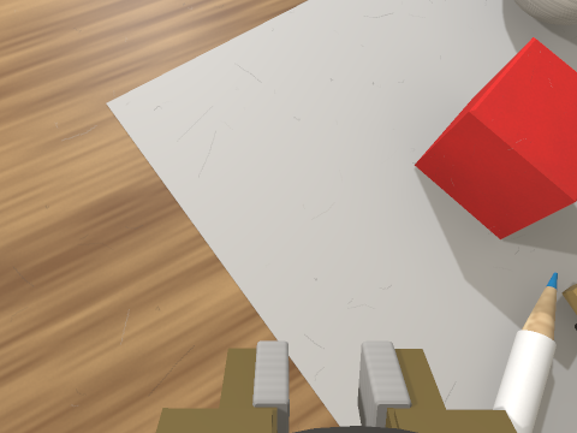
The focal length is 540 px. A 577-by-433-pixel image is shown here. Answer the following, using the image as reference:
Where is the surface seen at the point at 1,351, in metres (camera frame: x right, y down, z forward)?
(-0.086, 0.040, 0.158)

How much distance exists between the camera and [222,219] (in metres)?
0.186

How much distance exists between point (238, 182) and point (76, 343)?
0.247ft

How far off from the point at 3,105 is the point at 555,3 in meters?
0.214

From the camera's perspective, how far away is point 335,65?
217mm

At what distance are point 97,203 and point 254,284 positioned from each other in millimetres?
59

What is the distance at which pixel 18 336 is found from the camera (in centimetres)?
16.1

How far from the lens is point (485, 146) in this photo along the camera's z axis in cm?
17.6

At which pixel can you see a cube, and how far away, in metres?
(525,142), 0.170 metres

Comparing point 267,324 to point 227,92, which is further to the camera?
point 227,92

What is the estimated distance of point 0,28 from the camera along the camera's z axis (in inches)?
7.58

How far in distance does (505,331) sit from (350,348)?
59 millimetres

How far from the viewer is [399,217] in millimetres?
201

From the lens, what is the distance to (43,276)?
6.61 inches

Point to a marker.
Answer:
[529,363]

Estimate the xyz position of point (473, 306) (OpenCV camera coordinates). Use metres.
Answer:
(0.066, 0.032, 0.195)

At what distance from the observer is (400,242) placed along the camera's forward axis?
0.197 m
